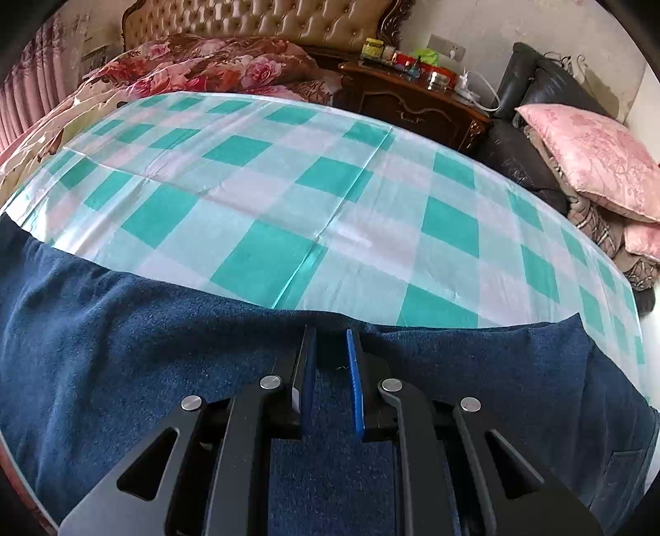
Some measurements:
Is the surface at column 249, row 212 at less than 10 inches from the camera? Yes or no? Yes.
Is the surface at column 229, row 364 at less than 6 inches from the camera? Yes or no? Yes.
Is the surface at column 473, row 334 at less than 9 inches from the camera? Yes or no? Yes.
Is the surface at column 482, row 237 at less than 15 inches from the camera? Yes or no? Yes.
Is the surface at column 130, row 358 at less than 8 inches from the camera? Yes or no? Yes.
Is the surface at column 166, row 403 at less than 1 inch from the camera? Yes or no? No.
